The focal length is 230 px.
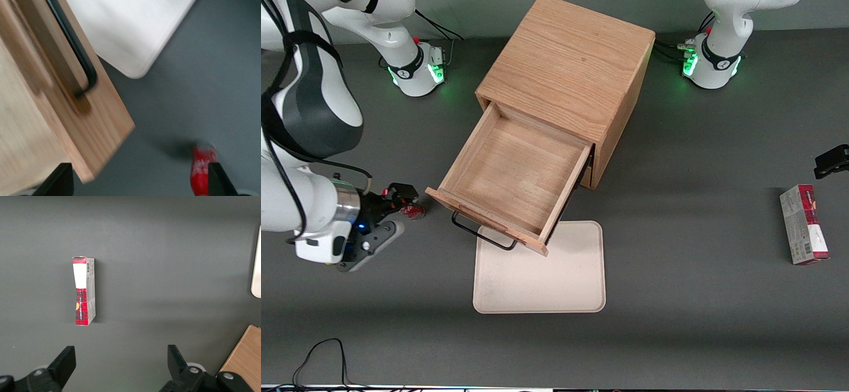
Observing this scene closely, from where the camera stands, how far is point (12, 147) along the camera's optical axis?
1.191 ft

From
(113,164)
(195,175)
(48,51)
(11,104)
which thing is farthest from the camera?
(113,164)

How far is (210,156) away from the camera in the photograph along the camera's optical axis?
0.45m

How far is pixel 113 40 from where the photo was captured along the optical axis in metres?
0.49

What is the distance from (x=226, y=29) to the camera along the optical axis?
421 mm

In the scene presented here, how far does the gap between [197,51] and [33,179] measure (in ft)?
1.16

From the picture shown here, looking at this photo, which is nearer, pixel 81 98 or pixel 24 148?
pixel 81 98

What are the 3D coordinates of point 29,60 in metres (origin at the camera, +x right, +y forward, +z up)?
(-0.089, 0.210, 0.033)

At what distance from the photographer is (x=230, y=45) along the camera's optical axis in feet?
1.40

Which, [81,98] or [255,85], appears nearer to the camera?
[81,98]

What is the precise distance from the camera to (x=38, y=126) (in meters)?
0.34

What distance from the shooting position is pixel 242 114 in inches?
17.95

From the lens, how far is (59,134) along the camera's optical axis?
0.711 ft

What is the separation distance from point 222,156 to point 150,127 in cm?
17.2

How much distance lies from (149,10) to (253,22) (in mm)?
201

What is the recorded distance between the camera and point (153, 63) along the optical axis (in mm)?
484

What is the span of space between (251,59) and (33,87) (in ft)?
1.28

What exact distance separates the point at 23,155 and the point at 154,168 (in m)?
0.30

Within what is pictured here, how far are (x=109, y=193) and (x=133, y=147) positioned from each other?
159 millimetres

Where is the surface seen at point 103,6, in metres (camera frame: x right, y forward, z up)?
(-0.055, 0.481, 0.193)

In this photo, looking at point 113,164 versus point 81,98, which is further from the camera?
point 113,164

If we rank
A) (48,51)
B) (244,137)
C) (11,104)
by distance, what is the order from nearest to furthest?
(48,51) → (11,104) → (244,137)

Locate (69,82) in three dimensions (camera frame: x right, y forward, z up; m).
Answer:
(-0.062, 0.240, 0.016)
